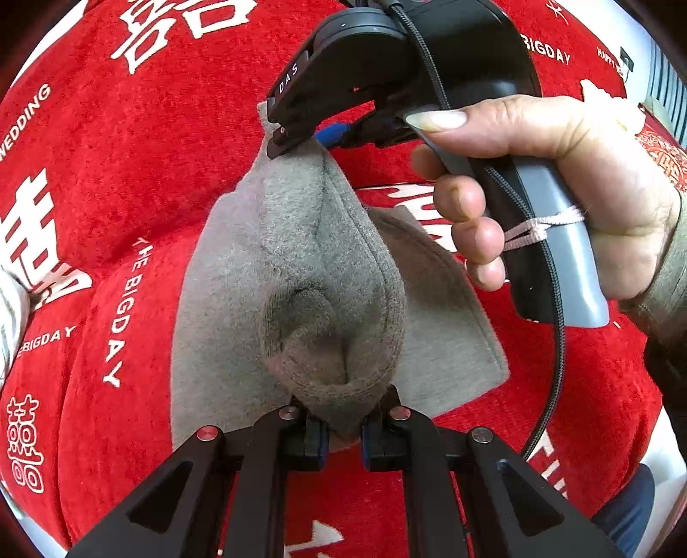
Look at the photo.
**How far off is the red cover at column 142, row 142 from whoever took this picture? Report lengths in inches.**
The red cover at column 142, row 142 is at a depth of 8.9 inches.

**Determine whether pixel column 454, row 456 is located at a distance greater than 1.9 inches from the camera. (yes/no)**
yes

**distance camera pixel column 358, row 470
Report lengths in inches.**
The depth of pixel column 358, row 470 is 5.7 inches.

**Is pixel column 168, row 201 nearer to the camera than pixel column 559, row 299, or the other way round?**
Looking at pixel column 559, row 299 and pixel column 168, row 201, what sits nearer the lens is pixel column 559, row 299.

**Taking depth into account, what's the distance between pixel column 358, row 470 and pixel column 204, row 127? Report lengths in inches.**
Straight-line distance, pixel column 358, row 470 to pixel column 204, row 127: 15.1 inches.

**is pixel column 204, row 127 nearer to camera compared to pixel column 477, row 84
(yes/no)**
no

